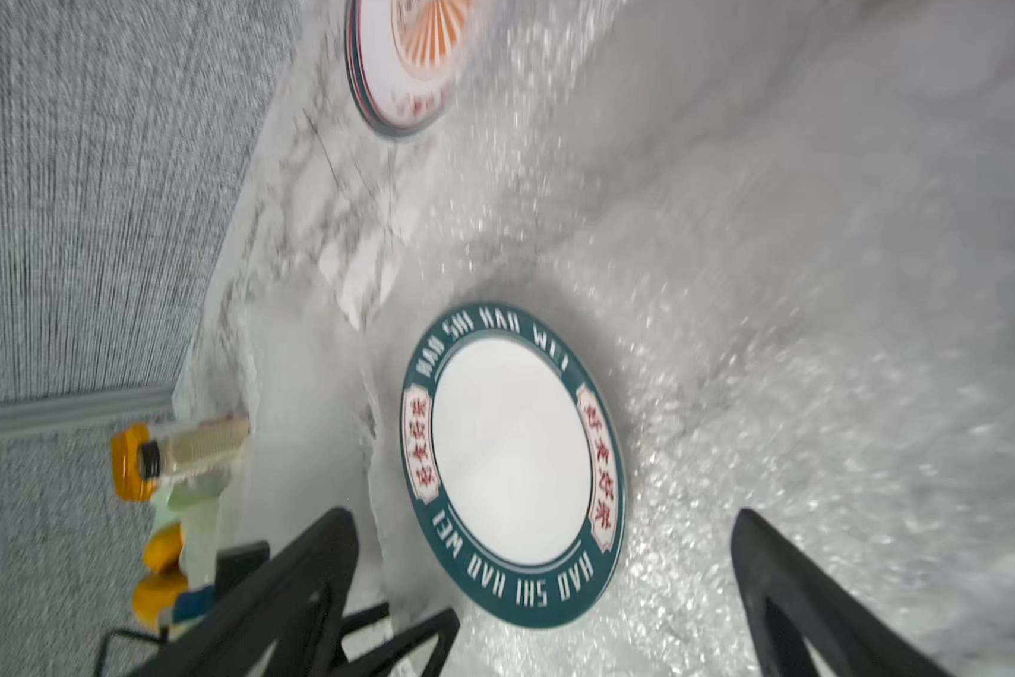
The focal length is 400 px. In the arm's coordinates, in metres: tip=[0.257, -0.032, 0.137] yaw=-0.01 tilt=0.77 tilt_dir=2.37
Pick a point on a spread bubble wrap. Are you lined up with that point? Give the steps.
Spread bubble wrap: pixel (727, 433)
Spot straight below the gripper: (688, 435)
Error right in the image ≈ 0.018 m
Error up in the image ≈ 0.004 m
Image right, in the arm's axes = (cos(yaw), sin(yaw)) = (cos(-0.01), sin(-0.01)) = (1.000, -0.010)
Image up, in the arm's axes = (-sin(yaw), cos(yaw)) = (0.010, 1.000)
Move = error right × image right + error up × image up = 0.018 × (1.000, -0.010) + 0.004 × (0.010, 1.000) = (0.018, 0.004) m
Goal = tip + move = (0.257, -0.032) + (0.018, 0.004) = (0.275, -0.028) m
Length of the move = √(0.018² + 0.004²) = 0.018 m
Lined up (within 0.02 m)? 0.018 < 0.02, so yes
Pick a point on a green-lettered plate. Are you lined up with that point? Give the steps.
Green-lettered plate: pixel (514, 457)
Spot straight below the gripper: (688, 435)
Error right in the image ≈ -0.111 m
Error up in the image ≈ -0.029 m
Image right, in the arm's axes = (cos(yaw), sin(yaw)) = (cos(-0.01), sin(-0.01)) = (1.000, -0.010)
Image up, in the arm's axes = (-sin(yaw), cos(yaw)) = (0.010, 1.000)
Move = error right × image right + error up × image up = -0.111 × (1.000, -0.010) + (-0.029) × (0.010, 1.000) = (-0.111, -0.028) m
Goal = tip + move = (0.257, -0.032) + (-0.111, -0.028) = (0.146, -0.060) m
Length of the move = √((-0.111)² + (-0.028)²) = 0.114 m
Lined up (within 0.02 m)? 0.114 ≥ 0.02, so no
